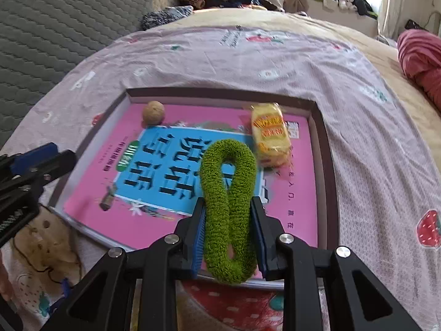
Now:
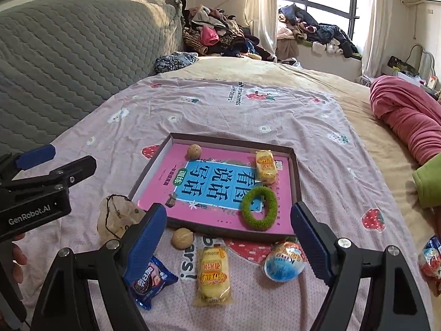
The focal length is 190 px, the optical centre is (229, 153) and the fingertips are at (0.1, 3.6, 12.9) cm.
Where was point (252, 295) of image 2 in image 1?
out of view
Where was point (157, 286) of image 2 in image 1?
out of view
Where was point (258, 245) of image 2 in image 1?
[246, 296]
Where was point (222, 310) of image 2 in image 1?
out of view
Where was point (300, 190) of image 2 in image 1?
[333, 179]
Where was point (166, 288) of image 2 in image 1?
out of view
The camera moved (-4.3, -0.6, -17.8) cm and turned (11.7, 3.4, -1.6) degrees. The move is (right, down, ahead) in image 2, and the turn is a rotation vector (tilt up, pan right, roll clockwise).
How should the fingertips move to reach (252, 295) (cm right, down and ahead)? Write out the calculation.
Same point in image 1: out of view, so can't triangulate
Depth by eye ≈ 20.4 cm
Right of the camera ≈ 3.1 cm
Down from the camera ≈ 19.3 cm
Offset = (right, down, depth) − fingertips = (3.1, 19.3, 20.4) − (0.1, 3.6, 12.9) = (3.0, 15.7, 7.5) cm
Would closing now pinch that exact spot? no
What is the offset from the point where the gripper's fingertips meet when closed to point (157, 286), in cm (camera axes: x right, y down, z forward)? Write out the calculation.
Same point in image 1: out of view, so can't triangulate
Depth by eye ≈ 19.3 cm
Right of the camera ≈ -9.6 cm
Down from the camera ≈ 17.6 cm
Offset = (right, down, depth) − fingertips = (-9.6, 17.6, 19.3) − (0.1, 3.6, 12.9) = (-9.7, 14.0, 6.4) cm
Would closing now pinch that exact spot? no
